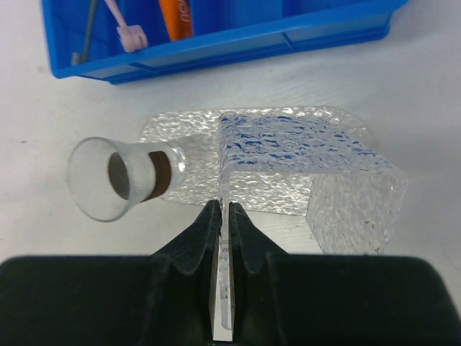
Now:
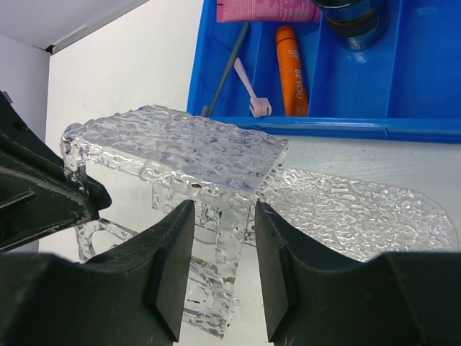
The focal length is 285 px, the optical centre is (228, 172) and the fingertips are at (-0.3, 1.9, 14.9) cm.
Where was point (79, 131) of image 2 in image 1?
out of view
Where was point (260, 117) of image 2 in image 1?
[135, 51]
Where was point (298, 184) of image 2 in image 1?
[209, 126]
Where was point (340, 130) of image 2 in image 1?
[240, 52]
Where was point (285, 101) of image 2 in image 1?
[168, 28]
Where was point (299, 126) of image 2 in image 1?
[189, 54]
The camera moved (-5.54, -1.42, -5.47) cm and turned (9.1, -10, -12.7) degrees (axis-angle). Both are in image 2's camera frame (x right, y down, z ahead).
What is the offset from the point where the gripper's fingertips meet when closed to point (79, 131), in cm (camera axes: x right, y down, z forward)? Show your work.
In image 1: out of view, so can't triangulate
Depth ≈ 14.4 cm
Right of the camera = (x − centre x) × depth / focal length = (79 − 228) × 14.4 / 285 = -7.5 cm
Down from the camera = (y − centre y) × depth / focal length = (131 − 172) × 14.4 / 285 = -2.1 cm
Offset = (right, down, depth) − fingertips = (-7.5, -2.1, 14.4) − (-0.3, 1.9, 14.9) = (-7.2, -4.0, -0.5) cm
Between the fingers? no
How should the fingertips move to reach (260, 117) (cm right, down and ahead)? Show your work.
In image 1: (135, 51)
Lens distortion: small
Without the rotation = (135, 51) rotated by (-9.1, 10, 12.7) degrees = (212, 94)
Disparity in x = 212 − 260 = -48 px
Pixels from centre = 212 − 228 = -16 px
Depth = (focal length × move right − pixels from centre × move ahead) / disparity = (285 × (-5.54) − (-16) × (-5.47)) / (-48) = (-1578.9 − 87.52) / (-48) = -1666.42 / (-48) = 34.7 cm
Right of the camera = (x − centre x) × depth / focal length = (260 − 228) × 34.7 / 285 = 3.9 cm
Down from the camera = (y − centre y) × depth / focal length = (117 − 172) × 34.7 / 285 = -6.7 cm
Offset = (right, down, depth) − fingertips = (3.9, -6.7, 34.7) − (-0.3, 1.9, 14.9) = (4.2, -8.6, 19.8) cm
Between the fingers? no
